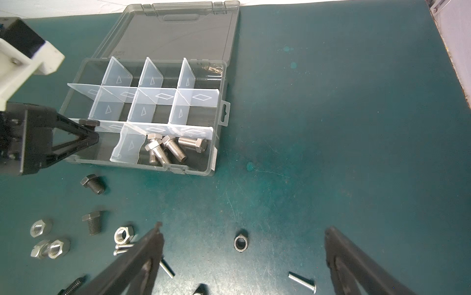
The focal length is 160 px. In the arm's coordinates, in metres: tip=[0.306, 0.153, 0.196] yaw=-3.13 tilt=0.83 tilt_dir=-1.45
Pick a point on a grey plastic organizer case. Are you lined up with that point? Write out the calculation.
Grey plastic organizer case: pixel (213, 163)
Going straight down, the gripper lands at: (254, 218)
Gap right in the picture ~ -0.063 m
Gap up in the picture ~ 0.080 m
Picture right, in the arm's axes = (cos(yaw), sin(yaw)) = (cos(-3.13), sin(-3.13)) = (-1.000, -0.012)
Picture up, in the arm's axes = (-sin(yaw), cos(yaw)) = (0.012, -1.000)
Move = gap right * picture right + gap up * picture up = -0.063 * (-1.000, -0.012) + 0.080 * (0.012, -1.000) = (0.064, -0.079) m
Target = tip + move = (0.306, 0.153) + (0.064, -0.079) = (0.370, 0.074) m
Length of the move = sqrt(0.064**2 + (-0.079)**2) = 0.102 m
Lined up (within 0.02 m)? 0.102 >= 0.02, so no
